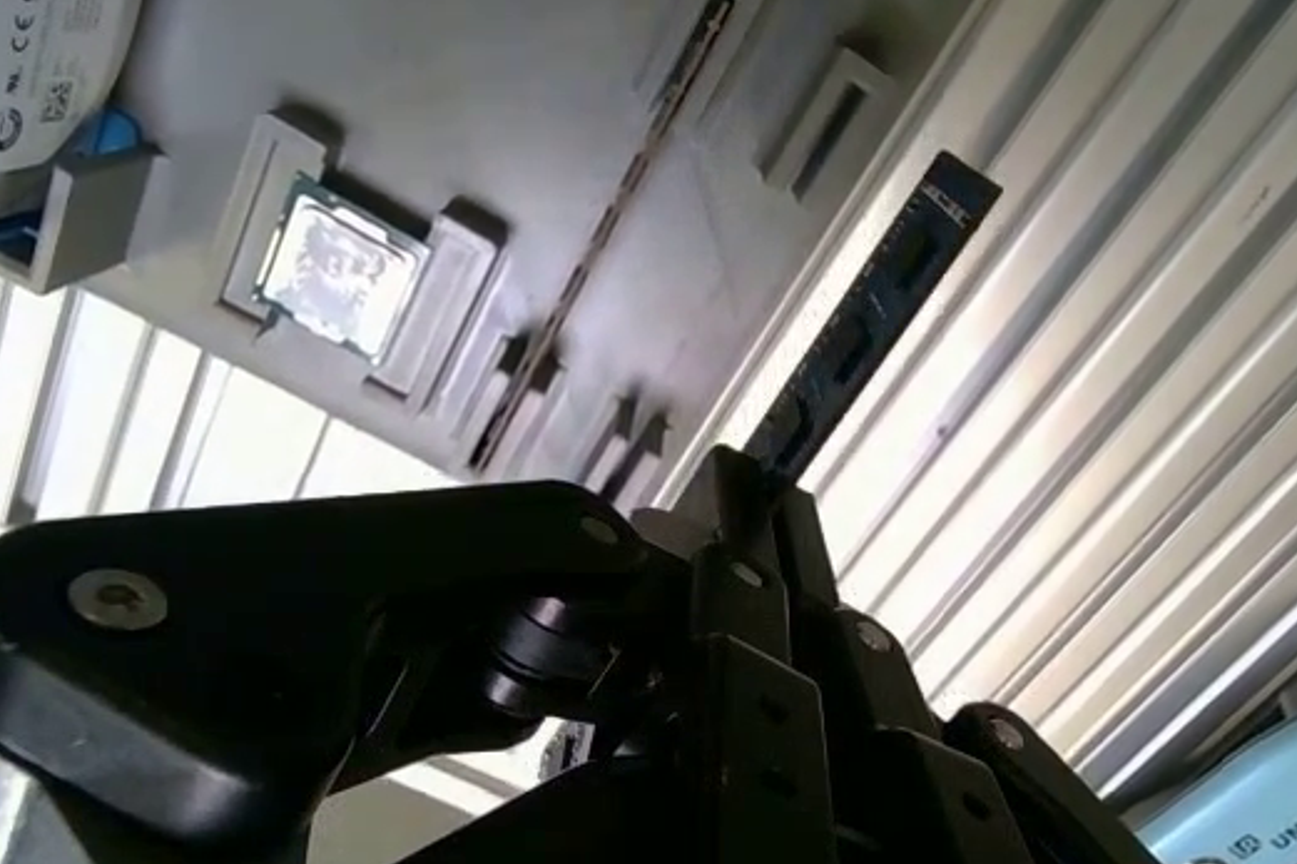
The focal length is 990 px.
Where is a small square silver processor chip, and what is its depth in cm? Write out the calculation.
Position in the image: (342, 272)
Edge pixels: (275, 238), (406, 304)
Size in the image = √((406 − 275)² + (304 − 238)²) = 147 px
Physical size ≈ 3.6 cm
Distance = focal length × physical size ÷ size in the image = 990 × 3.6 ÷ 147 = 24.2 cm
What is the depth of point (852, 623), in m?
0.126
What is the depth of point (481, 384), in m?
0.278
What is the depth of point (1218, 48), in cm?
24.3
